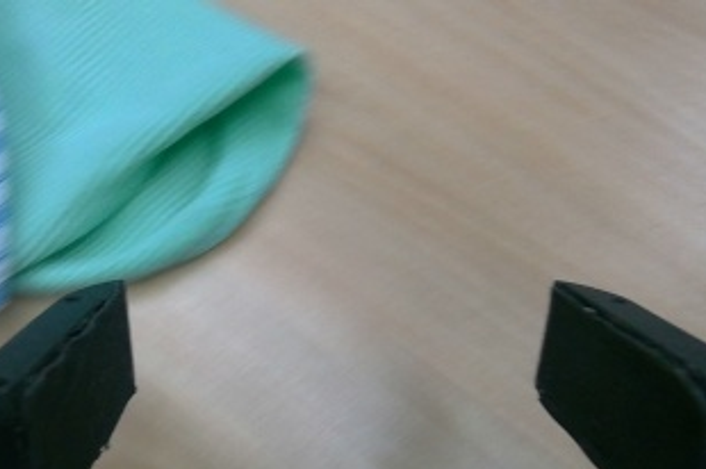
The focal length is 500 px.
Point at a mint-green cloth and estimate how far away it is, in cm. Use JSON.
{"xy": [153, 92], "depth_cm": 14.5}
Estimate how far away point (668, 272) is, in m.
0.152
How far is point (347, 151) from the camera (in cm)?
16.1
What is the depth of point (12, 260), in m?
0.129
